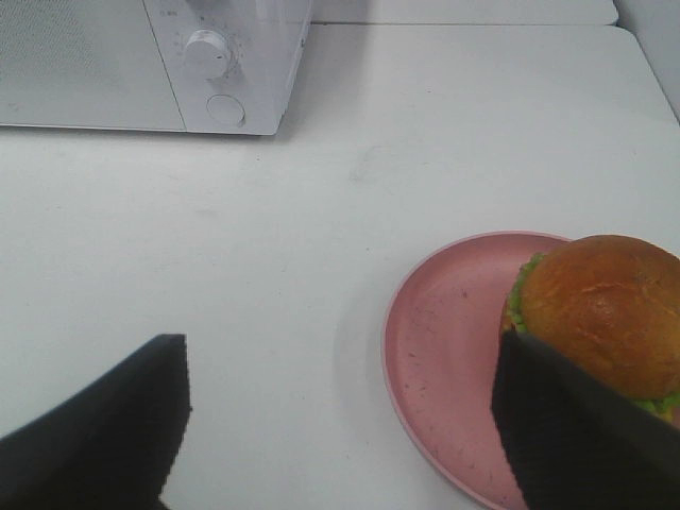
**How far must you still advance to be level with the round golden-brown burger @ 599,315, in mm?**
150 mm more.

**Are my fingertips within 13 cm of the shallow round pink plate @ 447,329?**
Nope.

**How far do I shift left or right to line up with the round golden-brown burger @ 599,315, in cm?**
14.4 cm to the right, more or less.

